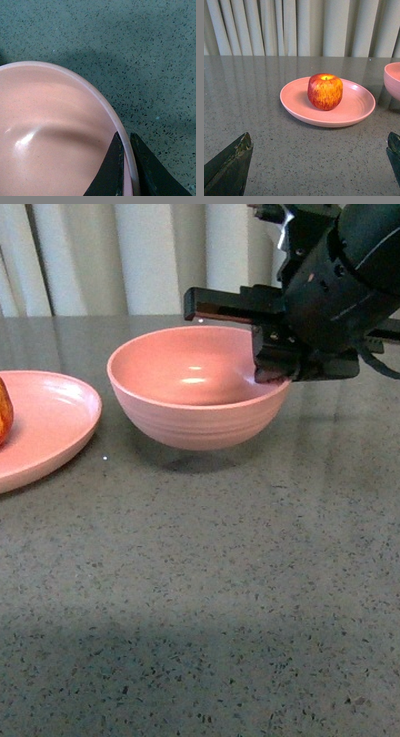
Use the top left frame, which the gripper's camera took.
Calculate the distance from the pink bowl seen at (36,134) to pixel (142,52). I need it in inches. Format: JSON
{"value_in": 5.0}
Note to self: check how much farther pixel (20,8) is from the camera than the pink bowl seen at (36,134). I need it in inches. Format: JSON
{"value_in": 3.5}
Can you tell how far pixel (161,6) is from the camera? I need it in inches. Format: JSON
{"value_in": 6.7}
